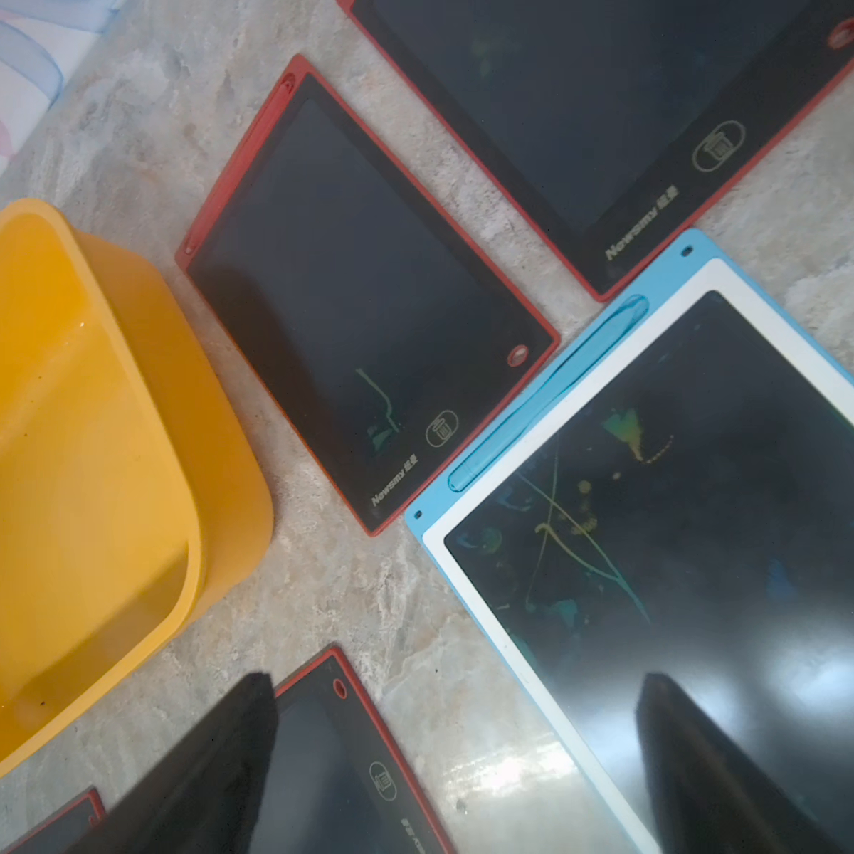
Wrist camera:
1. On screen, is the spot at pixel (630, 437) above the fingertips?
yes
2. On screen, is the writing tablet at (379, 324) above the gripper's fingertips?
yes
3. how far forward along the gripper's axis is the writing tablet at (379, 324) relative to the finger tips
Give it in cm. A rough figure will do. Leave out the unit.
20
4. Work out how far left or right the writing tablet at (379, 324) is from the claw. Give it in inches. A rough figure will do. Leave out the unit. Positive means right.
-2
